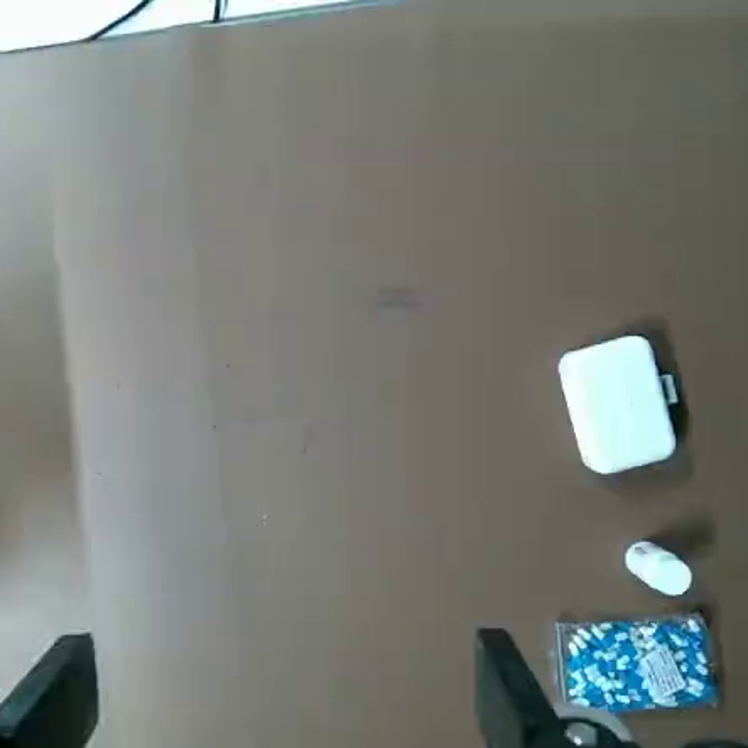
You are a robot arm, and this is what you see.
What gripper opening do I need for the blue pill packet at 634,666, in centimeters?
about 7.9 cm

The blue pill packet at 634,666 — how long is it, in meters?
about 0.135 m

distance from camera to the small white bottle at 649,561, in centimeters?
about 54.6 cm

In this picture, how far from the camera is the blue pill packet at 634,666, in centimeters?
about 57.5 cm

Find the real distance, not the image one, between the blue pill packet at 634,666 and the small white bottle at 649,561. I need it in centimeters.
about 10.4 cm

